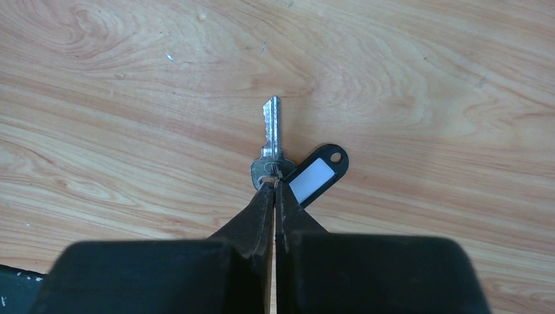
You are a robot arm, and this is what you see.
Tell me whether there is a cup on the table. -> No, there is no cup on the table.
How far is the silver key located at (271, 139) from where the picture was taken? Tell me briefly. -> Looks like 14.8 cm.
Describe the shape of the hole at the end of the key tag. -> Round
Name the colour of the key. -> Silver
